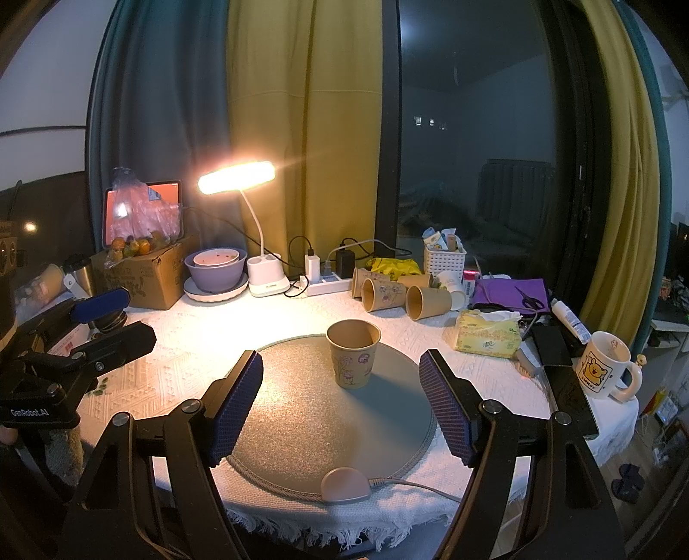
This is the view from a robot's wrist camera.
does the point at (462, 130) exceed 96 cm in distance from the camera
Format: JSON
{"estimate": false}
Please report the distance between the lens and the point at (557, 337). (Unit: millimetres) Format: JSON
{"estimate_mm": 383}
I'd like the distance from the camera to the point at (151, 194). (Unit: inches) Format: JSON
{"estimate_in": 20.8}
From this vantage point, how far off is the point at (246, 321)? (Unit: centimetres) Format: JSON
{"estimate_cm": 51.9}
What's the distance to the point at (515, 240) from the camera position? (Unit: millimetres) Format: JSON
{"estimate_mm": 858}
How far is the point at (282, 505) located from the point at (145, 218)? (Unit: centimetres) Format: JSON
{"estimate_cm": 65.9}
